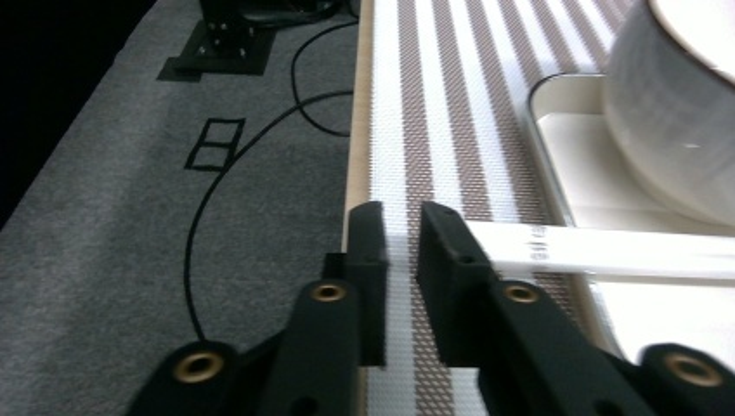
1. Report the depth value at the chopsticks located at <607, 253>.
About 4.6 inches.
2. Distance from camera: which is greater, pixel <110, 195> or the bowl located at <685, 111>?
Pixel <110, 195>.
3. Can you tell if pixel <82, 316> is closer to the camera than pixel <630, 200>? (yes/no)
No.
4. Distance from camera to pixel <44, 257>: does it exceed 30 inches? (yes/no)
Yes.
